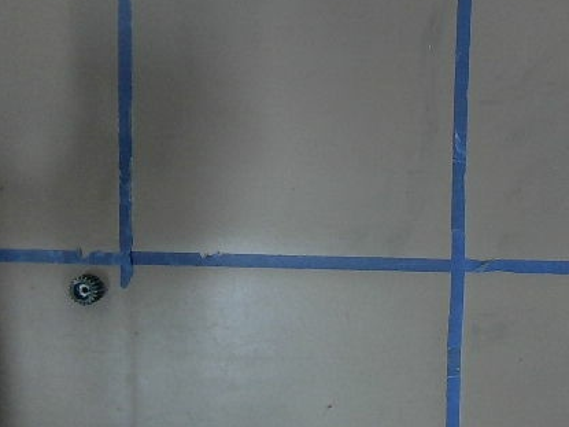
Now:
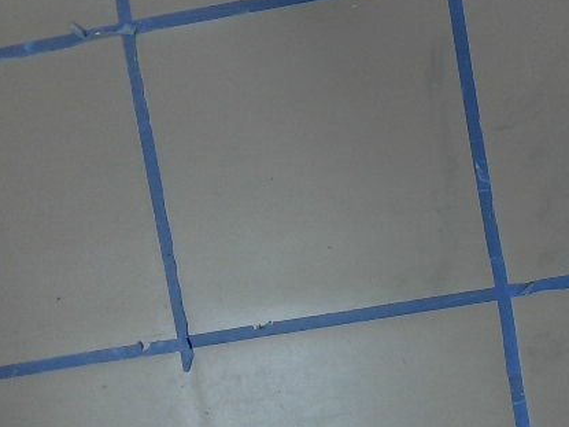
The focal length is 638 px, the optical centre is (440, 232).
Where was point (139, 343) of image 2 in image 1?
[78, 250]
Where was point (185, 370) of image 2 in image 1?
[122, 285]
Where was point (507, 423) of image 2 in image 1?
[438, 395]
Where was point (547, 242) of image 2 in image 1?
[511, 224]
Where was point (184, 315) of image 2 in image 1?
[130, 229]
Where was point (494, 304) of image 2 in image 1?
[447, 275]
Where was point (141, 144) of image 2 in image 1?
[118, 46]
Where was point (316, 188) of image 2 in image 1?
[290, 126]
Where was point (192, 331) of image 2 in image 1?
[136, 247]
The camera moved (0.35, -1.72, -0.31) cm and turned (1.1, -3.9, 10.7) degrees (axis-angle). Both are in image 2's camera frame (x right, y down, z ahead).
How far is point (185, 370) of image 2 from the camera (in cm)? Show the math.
Same point in image 1: (122, 285)
Lens distortion: small
Corrected for the turn = (122, 285) rotated by (-1.1, 3.9, -10.7) degrees = (189, 348)
Parallax in y = 348 - 370 = -22 px
Pixels from centre = 348 - 232 = 116 px
Depth = (focal length · move down - pixels from centre · move ahead) / parallax = (638 · (-1.72) - 116 · (-0.31)) / (-22) = (-1097.36 - (-35.96)) / (-22) = -1061.4 / (-22) = 48.2 cm
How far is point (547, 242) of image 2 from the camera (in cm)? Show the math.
Same point in image 1: (511, 224)
Lens distortion: small
Corrected for the turn = (511, 224) rotated by (-1.1, 3.9, -10.7) degrees = (553, 219)
Parallax in y = 219 - 242 = -23 px
Pixels from centre = 219 - 232 = -13 px
Depth = (focal length · move down - pixels from centre · move ahead) / parallax = (638 · (-1.72) - (-13) · (-0.31)) / (-23) = (-1097.36 - 4.03) / (-23) = -1101.39 / (-23) = 47.9 cm
